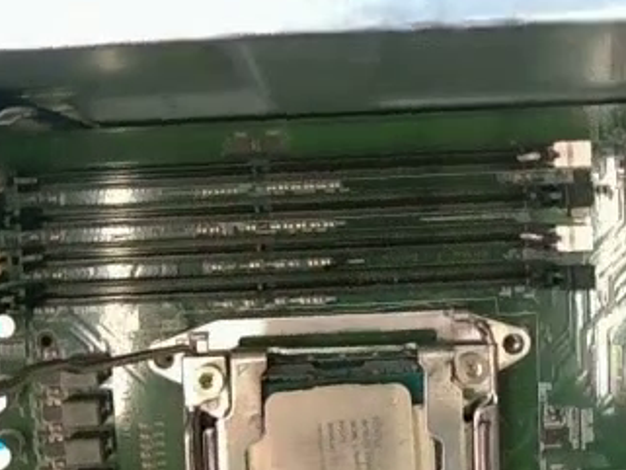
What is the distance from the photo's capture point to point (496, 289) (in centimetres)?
21.0

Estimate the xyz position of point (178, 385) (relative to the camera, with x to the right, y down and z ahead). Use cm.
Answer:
(-3.7, 4.1, 21.2)

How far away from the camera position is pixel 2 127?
20.5cm

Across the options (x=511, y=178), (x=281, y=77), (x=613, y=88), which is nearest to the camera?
(x=281, y=77)

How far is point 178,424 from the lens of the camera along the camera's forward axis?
21.3cm

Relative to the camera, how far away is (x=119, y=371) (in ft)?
0.697

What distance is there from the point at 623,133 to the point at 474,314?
0.063 m

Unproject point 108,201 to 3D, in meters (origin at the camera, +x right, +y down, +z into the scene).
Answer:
(-0.055, -0.009, 0.209)

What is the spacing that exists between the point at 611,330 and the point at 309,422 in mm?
86

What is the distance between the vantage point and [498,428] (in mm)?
209

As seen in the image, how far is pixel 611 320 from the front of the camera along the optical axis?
21.0cm

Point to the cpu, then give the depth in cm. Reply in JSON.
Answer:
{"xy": [355, 443], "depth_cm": 20.4}

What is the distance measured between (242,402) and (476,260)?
2.88 inches

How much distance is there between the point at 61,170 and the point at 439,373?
0.115 m

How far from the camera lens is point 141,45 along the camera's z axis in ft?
0.198

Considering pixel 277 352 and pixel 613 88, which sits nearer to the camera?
pixel 613 88

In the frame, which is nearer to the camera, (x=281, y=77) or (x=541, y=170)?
(x=281, y=77)

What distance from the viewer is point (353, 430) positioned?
20.4 cm
